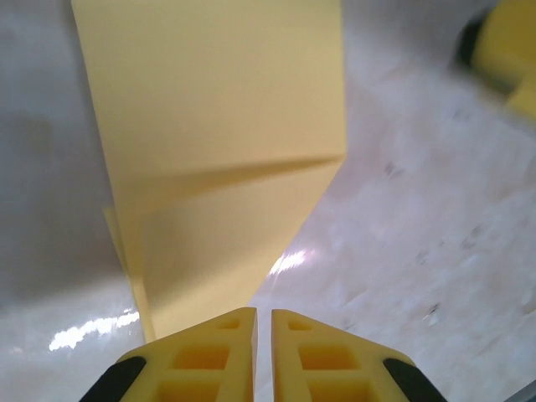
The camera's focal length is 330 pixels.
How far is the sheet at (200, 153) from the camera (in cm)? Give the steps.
True span: about 9.9 cm
Edges: (107, 171), (346, 126)
Span in pixels = sqrt((346 - 107)^2 + (171 - 126)^2) = 243 px
Depth = focal length * true span / span in pixels = 330 * 9.9 / 243 = 13.4 cm
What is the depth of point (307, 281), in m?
0.153
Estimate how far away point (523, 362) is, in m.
0.245
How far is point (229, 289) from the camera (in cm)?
13.8
